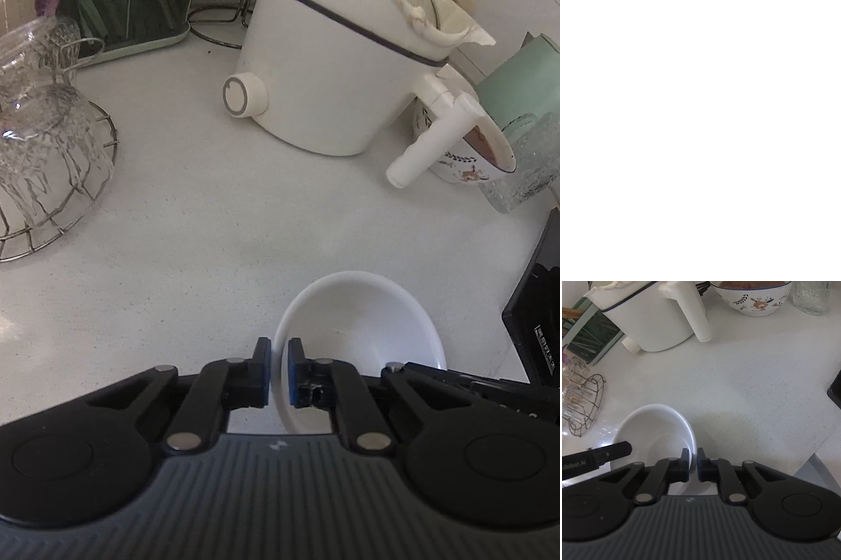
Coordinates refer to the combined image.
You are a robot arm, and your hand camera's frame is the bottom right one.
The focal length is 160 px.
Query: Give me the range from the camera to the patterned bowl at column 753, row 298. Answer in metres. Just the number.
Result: 0.172
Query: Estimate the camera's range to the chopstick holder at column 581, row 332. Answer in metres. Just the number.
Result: 0.271
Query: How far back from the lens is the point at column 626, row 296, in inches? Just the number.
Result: 5.7
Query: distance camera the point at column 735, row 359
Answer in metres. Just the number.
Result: 0.219
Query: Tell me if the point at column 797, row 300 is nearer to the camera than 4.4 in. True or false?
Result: false
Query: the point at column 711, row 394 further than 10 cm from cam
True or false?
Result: true
